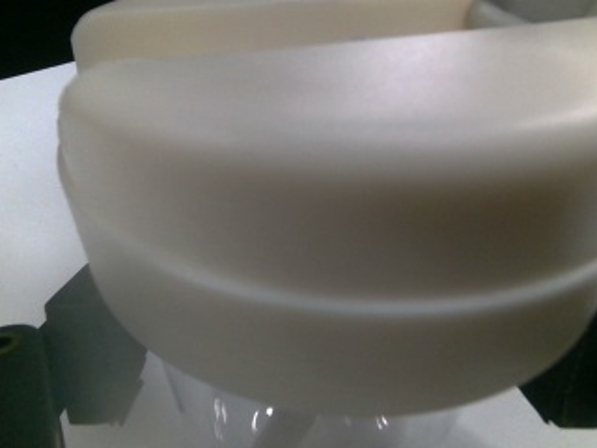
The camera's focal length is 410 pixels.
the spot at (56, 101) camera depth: 32 centimeters
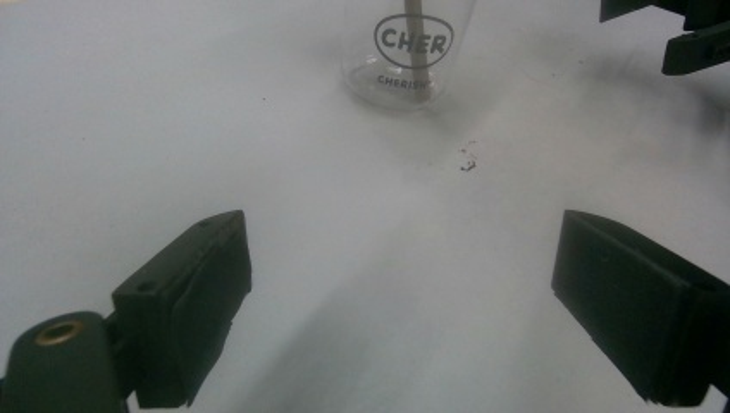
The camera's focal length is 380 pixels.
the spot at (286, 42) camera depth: 28 centimeters
